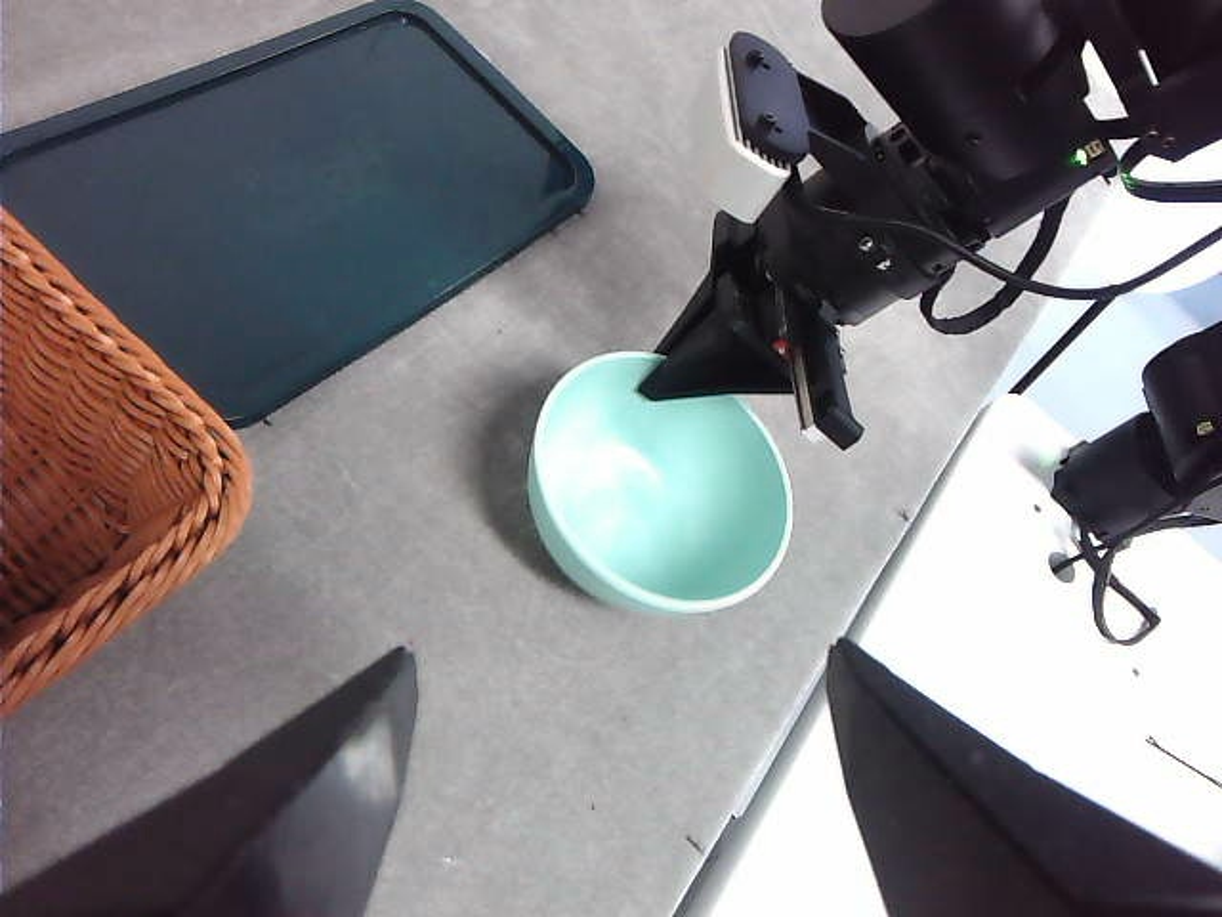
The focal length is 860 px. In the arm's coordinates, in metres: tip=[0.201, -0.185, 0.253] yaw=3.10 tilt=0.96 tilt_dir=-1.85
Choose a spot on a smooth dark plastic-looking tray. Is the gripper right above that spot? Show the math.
Smooth dark plastic-looking tray: at (268, 211)
Where the gripper would land: (415, 877)
Error right in the image ≈ -0.106 m
Error up in the image ≈ 0.274 m
Image right, in the arm's axes = (cos(yaw), sin(yaw)) = (cos(3.10), sin(3.10)) = (-0.999, 0.042)
Image up, in the arm's axes = (-sin(yaw), cos(yaw)) = (-0.042, -0.999)
Move = error right * image right + error up * image up = -0.106 * (-0.999, 0.042) + 0.274 * (-0.042, -0.999) = (0.094, -0.278) m
Goal = tip + move = (0.201, -0.185) + (0.094, -0.278) = (0.295, -0.463) m
Length of the move = sqrt(0.094^2 + (-0.278)^2) = 0.293 m
Lined up (within 0.02 m)? 0.293 >= 0.02, so no
